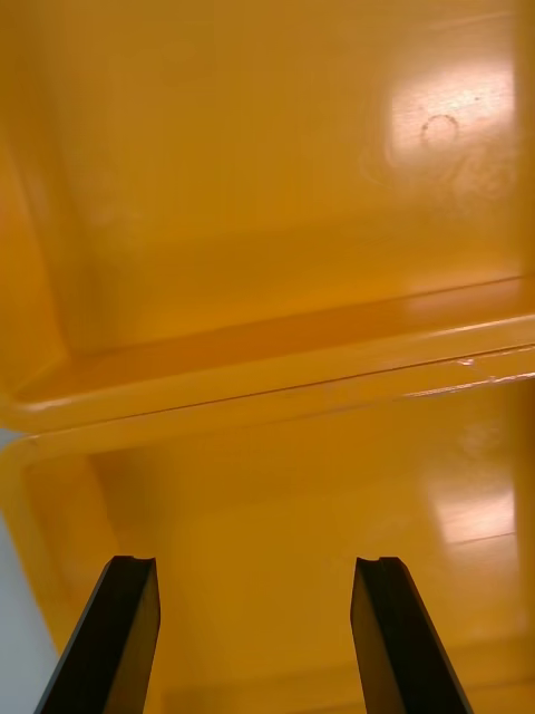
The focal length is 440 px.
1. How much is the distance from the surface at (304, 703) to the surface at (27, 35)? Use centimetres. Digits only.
46.9
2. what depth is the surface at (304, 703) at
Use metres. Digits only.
0.336
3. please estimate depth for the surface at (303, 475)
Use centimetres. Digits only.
28.4
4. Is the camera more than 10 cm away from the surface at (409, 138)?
yep
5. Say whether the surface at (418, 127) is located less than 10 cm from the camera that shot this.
nope
